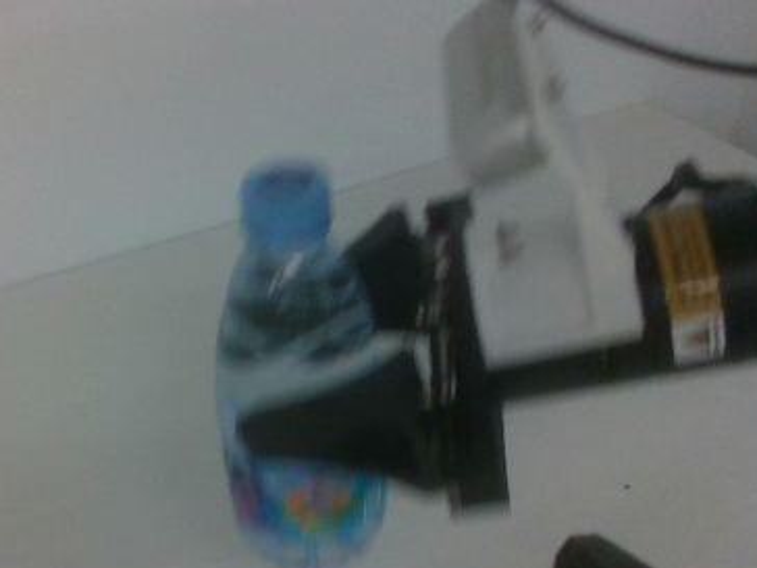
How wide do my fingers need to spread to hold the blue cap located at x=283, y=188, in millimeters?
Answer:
31 millimeters
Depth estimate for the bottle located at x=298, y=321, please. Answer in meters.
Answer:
0.332 meters
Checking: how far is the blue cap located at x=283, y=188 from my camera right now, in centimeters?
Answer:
33.4 centimeters
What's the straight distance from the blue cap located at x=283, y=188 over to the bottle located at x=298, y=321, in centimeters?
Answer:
4.8 centimeters
